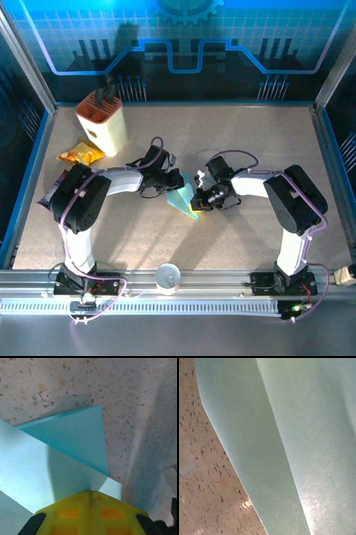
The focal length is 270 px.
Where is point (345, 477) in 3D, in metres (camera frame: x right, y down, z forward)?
(0.021, 0.008, 0.070)

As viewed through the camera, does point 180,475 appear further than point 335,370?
Yes

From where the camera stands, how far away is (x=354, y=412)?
64 millimetres

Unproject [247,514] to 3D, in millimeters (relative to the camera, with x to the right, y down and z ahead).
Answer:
(-8, 30, 120)

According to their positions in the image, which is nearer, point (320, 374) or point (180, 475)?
point (320, 374)

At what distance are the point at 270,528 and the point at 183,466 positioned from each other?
0.080 m

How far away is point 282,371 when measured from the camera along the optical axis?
0.083m

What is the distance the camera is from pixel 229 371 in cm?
10.6

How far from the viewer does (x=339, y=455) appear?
70 mm

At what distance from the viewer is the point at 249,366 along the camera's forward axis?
0.316ft

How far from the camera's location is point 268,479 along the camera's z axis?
10.1 centimetres

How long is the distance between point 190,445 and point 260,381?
0.240 ft

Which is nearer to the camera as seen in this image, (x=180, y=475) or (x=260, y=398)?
(x=260, y=398)

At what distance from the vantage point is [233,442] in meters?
0.114

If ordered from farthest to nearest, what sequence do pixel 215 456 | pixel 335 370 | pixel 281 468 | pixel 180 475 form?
pixel 180 475 > pixel 215 456 > pixel 281 468 > pixel 335 370

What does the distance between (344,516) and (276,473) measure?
32mm

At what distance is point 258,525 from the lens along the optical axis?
4.55 inches

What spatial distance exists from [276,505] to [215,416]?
1.86 inches

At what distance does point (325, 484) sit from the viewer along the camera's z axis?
0.077 meters

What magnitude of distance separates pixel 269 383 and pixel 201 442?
0.063m

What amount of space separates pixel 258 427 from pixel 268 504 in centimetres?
3.0

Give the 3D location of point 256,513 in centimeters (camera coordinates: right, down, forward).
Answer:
(-0.4, 2.8, 11.4)

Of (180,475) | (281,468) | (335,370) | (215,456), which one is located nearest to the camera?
(335,370)
